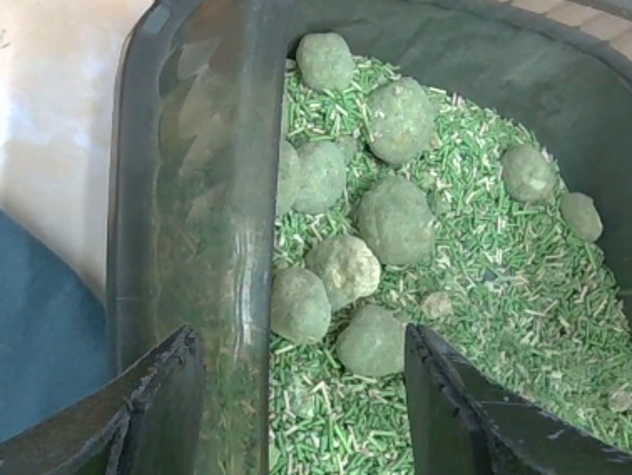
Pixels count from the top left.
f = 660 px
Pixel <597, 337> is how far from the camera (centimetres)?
30.6 cm
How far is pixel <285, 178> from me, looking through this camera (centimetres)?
22.9 cm
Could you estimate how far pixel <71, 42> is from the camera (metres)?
0.259 m
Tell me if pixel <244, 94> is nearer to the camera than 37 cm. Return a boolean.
true
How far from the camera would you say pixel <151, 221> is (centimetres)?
18.5 cm
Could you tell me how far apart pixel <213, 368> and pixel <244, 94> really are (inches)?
2.6 in
